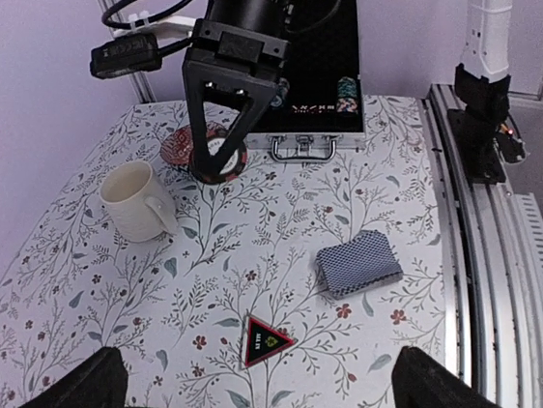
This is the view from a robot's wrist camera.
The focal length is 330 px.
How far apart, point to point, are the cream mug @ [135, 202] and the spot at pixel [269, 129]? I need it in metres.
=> 0.260
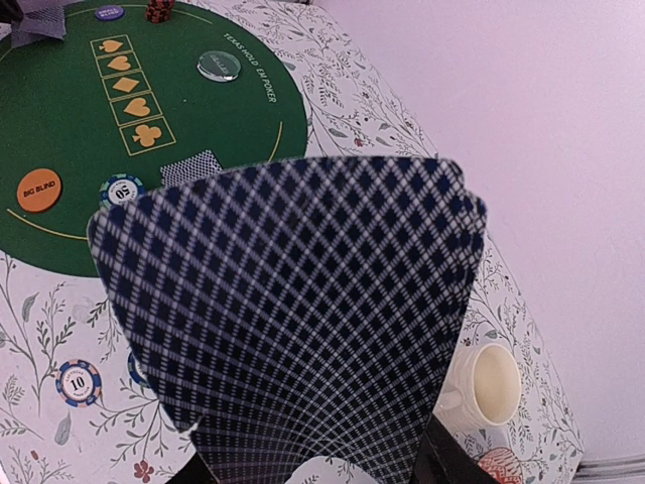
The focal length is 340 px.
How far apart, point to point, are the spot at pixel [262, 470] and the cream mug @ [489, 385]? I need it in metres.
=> 0.356
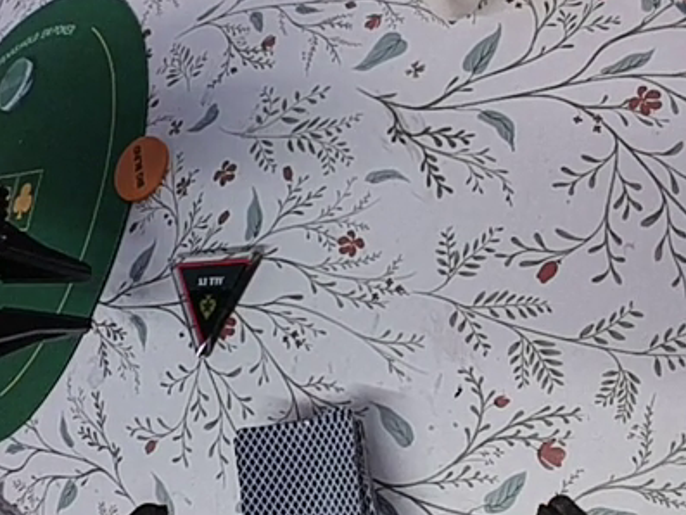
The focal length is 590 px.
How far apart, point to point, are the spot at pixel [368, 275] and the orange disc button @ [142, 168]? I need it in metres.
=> 0.196
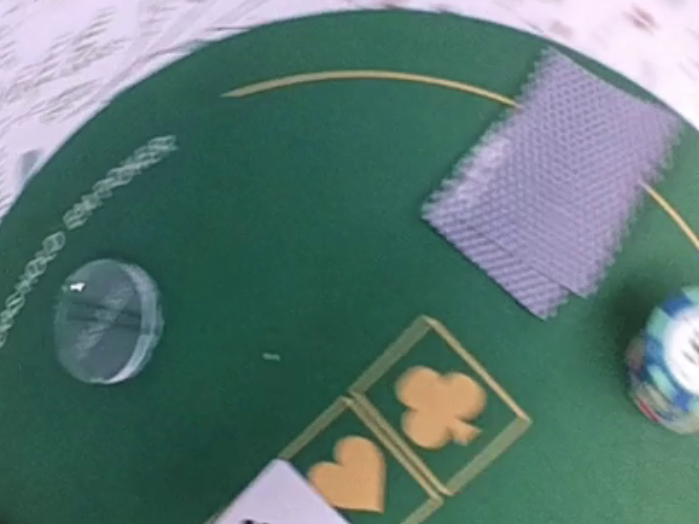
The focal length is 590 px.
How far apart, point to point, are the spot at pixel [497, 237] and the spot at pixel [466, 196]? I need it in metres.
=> 0.021
